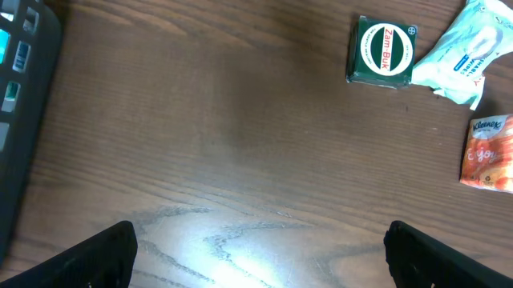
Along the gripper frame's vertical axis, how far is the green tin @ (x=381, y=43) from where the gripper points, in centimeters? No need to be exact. up 5 cm
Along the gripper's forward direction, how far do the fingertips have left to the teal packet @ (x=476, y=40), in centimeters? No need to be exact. 21 cm
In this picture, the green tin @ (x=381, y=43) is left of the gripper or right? right
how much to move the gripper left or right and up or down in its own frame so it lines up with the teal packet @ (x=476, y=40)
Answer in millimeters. right 223 mm; up 52 mm
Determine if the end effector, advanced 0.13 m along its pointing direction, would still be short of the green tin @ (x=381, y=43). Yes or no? yes
